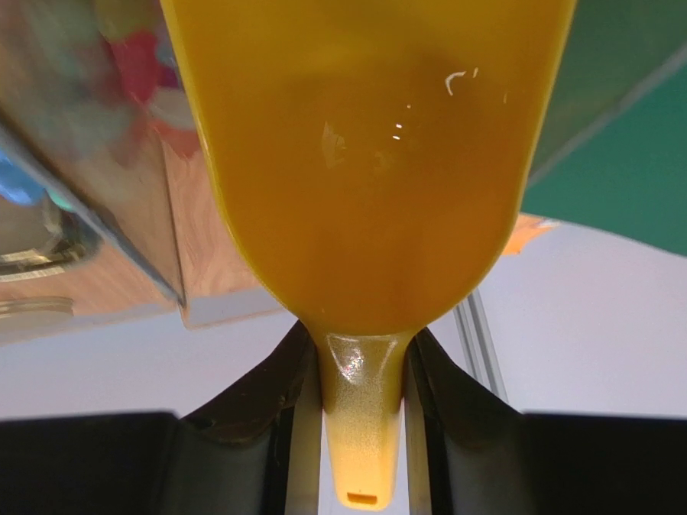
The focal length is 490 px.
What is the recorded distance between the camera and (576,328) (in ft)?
1.611

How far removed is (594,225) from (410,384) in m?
0.236

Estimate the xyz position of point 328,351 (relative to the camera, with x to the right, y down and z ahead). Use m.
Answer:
(-0.003, 0.020, 0.107)

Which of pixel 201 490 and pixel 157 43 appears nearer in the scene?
pixel 201 490

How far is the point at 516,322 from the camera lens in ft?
1.930

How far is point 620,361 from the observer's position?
1.461 feet

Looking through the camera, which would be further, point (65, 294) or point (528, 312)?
point (528, 312)

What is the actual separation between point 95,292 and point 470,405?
404mm

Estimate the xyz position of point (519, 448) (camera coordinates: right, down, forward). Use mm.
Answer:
(14, 16, 40)

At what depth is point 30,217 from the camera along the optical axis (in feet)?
0.468

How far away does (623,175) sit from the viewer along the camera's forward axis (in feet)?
0.736

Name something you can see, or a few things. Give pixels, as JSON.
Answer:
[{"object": "yellow scoop", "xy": [367, 151]}]

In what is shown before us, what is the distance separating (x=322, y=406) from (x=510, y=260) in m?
0.501

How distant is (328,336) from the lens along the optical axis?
104 mm

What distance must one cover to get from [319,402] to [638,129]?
167mm

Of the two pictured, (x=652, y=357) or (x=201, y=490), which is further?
(x=652, y=357)

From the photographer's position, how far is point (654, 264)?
1.288ft

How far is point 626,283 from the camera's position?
42.3 centimetres
